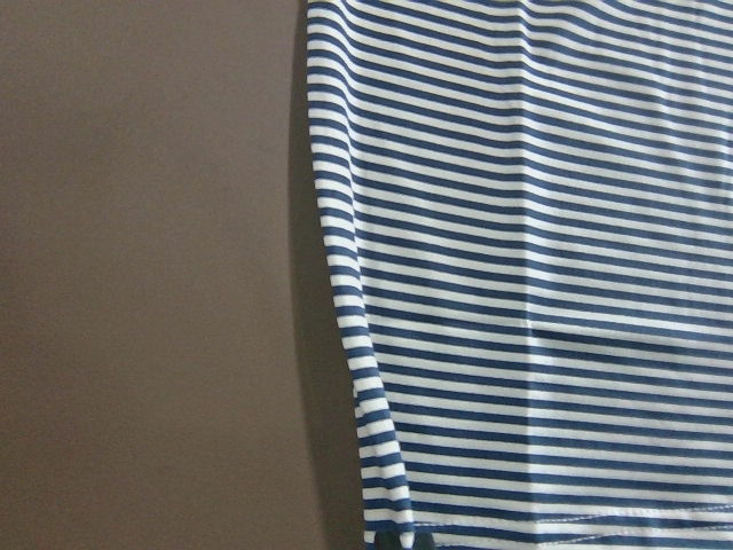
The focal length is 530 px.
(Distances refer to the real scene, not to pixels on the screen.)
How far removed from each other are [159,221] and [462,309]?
0.357ft

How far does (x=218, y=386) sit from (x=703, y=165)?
22.1 centimetres

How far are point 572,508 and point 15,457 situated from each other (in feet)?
0.601

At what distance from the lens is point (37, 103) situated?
6.82 inches

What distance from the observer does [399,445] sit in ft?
0.585

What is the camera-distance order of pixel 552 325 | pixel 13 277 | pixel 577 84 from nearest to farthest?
pixel 13 277 < pixel 552 325 < pixel 577 84

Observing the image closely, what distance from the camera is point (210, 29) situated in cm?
18.8

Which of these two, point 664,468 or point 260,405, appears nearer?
point 260,405

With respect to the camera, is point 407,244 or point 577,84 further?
point 577,84

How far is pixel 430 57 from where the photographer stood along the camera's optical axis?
0.212 m

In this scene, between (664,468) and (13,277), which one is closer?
(13,277)

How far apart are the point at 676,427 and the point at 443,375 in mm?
97

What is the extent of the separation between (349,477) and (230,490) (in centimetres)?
3.8

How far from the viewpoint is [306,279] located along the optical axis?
0.182 metres

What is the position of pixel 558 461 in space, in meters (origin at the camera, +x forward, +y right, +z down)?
(0.191, 0.069, 0.066)

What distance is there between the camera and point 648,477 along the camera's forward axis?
0.655ft

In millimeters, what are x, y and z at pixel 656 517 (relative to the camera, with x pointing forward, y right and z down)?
(197, 108, 89)

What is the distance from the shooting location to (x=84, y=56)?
0.178m

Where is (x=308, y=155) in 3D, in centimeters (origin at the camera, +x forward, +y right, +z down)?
(18.9, -2.1, -4.4)

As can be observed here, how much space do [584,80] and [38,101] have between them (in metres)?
0.210

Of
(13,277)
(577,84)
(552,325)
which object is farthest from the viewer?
(577,84)

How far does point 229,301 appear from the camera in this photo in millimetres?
176

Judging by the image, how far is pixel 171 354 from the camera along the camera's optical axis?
171 mm
